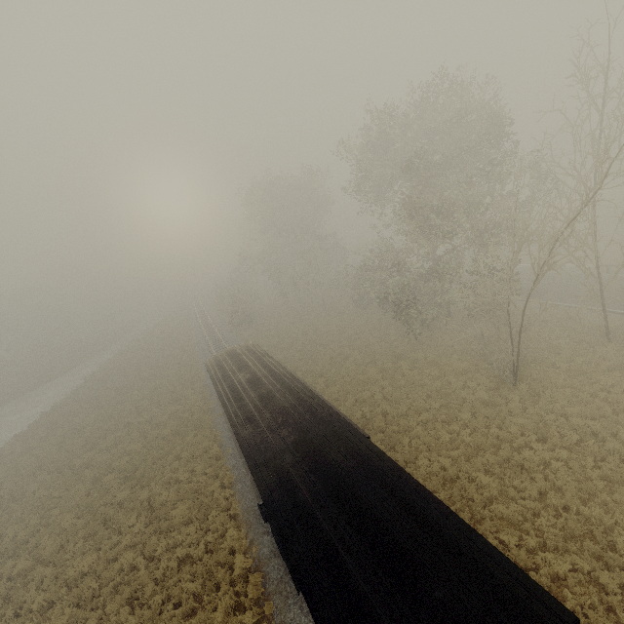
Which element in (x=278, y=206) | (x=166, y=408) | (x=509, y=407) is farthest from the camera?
(x=278, y=206)

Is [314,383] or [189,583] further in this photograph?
[314,383]

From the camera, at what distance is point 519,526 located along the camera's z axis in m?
11.1

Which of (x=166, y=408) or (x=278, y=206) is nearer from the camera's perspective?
(x=166, y=408)

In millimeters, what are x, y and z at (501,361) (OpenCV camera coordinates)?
(10979, 2850, 18062)

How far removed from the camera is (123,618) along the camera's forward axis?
458 inches

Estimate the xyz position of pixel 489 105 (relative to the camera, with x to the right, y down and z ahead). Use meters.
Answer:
(12.40, -14.37, 21.73)

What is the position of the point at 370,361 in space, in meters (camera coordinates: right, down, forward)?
(4.59, 3.90, 24.70)

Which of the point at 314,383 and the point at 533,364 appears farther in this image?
the point at 314,383

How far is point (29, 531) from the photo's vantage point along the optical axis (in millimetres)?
17141

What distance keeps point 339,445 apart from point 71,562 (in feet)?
50.5

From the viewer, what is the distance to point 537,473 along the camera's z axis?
1246 centimetres

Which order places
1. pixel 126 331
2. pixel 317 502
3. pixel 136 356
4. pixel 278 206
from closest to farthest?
pixel 317 502 → pixel 278 206 → pixel 136 356 → pixel 126 331

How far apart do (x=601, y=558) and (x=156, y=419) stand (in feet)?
88.0

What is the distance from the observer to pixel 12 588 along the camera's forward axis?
1451 cm

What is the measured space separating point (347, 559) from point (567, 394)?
1580 centimetres

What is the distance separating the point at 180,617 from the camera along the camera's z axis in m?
11.2

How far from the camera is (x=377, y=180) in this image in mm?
25953
